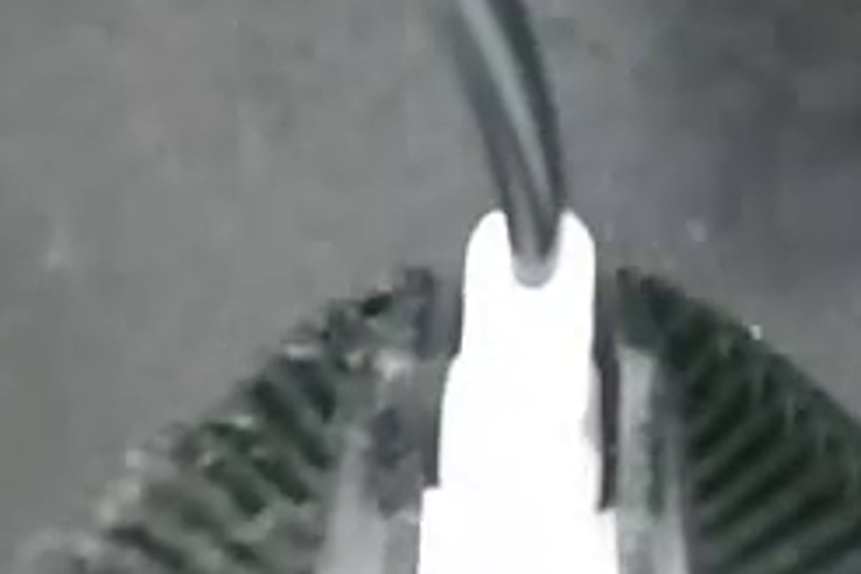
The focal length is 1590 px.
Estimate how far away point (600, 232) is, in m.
0.154
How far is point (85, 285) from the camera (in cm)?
16.2
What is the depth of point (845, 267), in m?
0.156
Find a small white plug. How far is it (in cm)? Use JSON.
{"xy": [516, 519], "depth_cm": 11.8}
